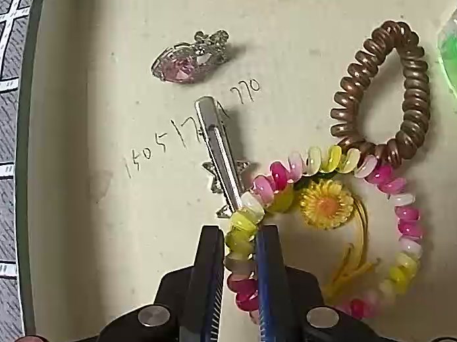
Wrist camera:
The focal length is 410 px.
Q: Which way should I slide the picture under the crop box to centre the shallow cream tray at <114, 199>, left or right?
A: right
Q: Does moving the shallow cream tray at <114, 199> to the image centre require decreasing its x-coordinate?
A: no
